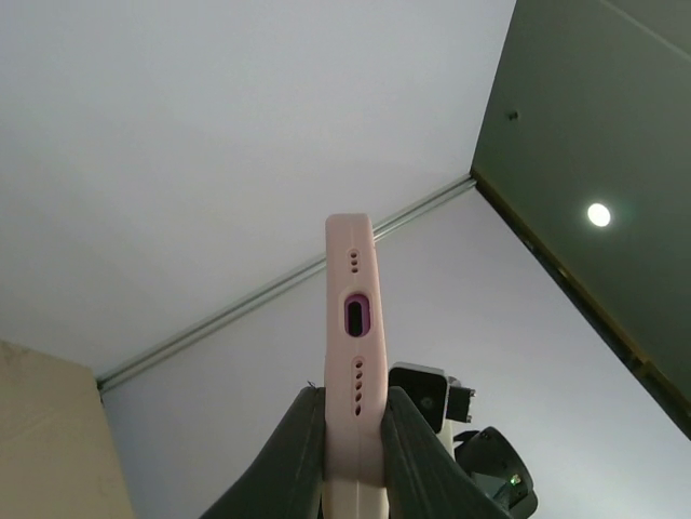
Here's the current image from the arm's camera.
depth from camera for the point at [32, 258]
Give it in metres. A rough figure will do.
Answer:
0.55 m
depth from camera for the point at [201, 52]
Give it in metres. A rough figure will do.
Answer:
0.45 m
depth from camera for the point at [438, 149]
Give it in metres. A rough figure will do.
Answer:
0.88 m
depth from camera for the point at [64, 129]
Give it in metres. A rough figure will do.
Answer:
0.44 m
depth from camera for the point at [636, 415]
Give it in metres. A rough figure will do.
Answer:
0.80 m
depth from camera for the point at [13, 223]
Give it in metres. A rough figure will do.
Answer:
0.50 m
